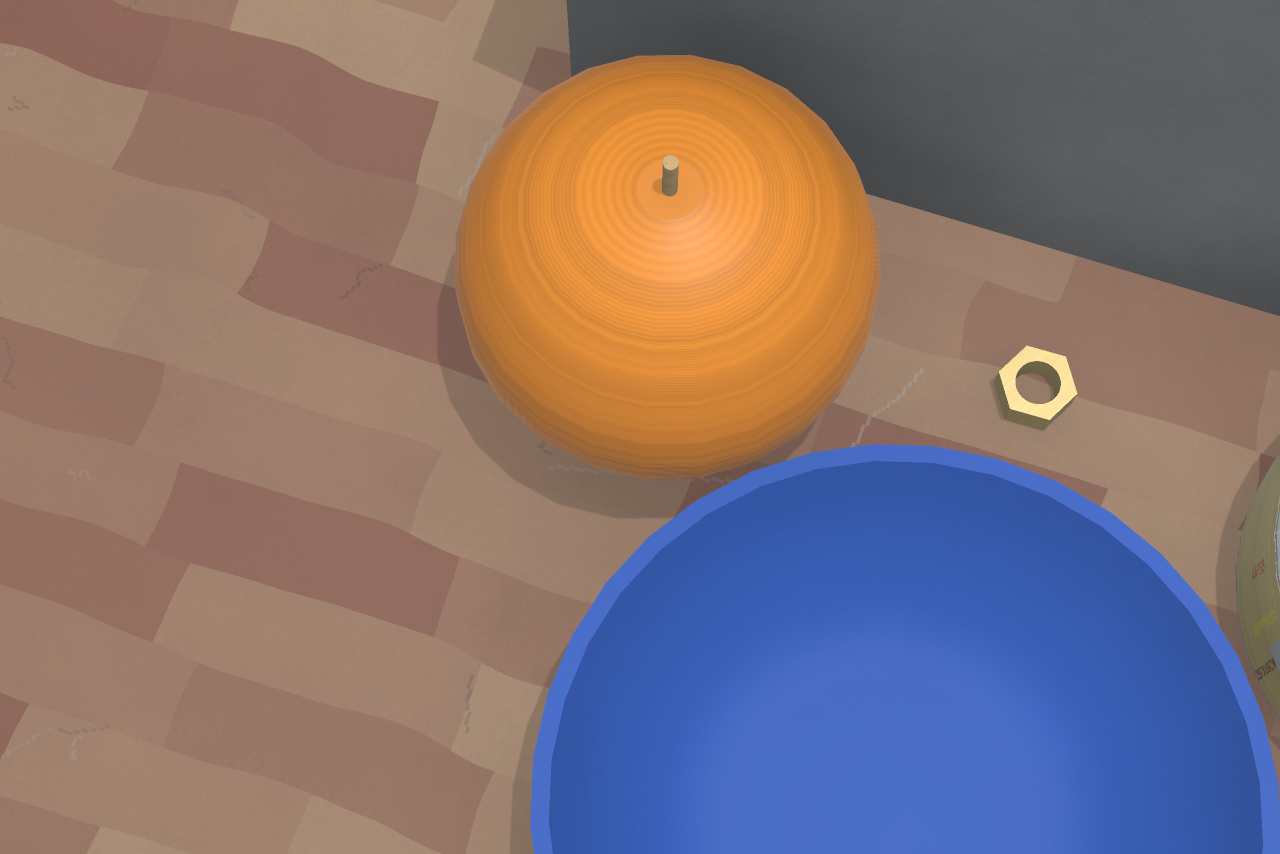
How far from the camera would you say the nut at (1044, 368) is? In cm, please.
=> Approx. 41.1cm
the depth at the spot at (876, 320)? In cm, please.
=> Approx. 41.8cm
Distance of the spot at (769, 740) from the lens? In cm, please.
=> Approx. 39.0cm
the spot at (1013, 11) vs the spot at (876, 330), which is further away
=> The spot at (876, 330)
Report the depth value at the spot at (632, 346). In cm, please.
=> Approx. 35.3cm
Depth of the spot at (1066, 192) from the viewer? In cm, please.
=> Approx. 39.9cm
I'd like the distance from the camera to the spot at (799, 185). In cm, please.
=> Approx. 35.9cm
